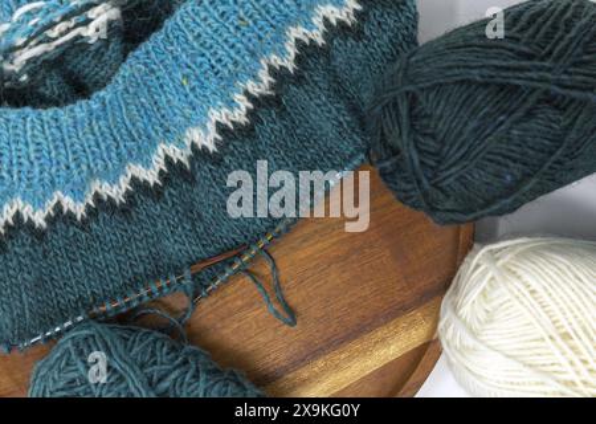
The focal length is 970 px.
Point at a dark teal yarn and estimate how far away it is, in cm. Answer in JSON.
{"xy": [133, 367], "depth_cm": 44.9}
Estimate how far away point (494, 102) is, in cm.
41.5
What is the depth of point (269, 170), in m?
0.474
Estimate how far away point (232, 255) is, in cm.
48.4
